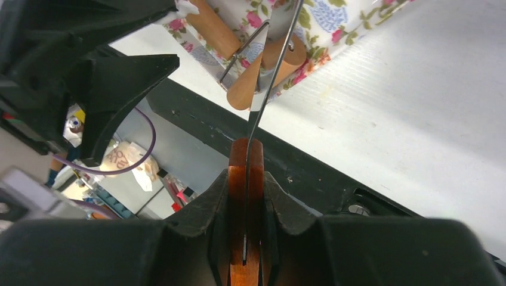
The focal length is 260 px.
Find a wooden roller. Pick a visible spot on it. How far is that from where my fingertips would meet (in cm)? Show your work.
Where the fingertips would meet: pixel (245, 174), depth ~ 14.9 cm
Wooden roller: pixel (206, 22), depth ~ 23.7 cm
Ahead = object depth - fingertip depth = 23.7 - 14.9 = 8.8 cm
Right of the fingertips ~ -3.8 cm
Down from the fingertips ~ -12.9 cm
Total distance = sqrt(ahead**2 + right**2 + down**2) = sqrt(8.8**2 + (-3.8)**2 + (-12.9)**2) = 16.1 cm
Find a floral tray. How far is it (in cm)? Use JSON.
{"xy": [336, 21], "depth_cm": 18.6}
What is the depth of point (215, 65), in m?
0.301
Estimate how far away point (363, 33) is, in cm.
18.1
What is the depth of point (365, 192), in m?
0.309
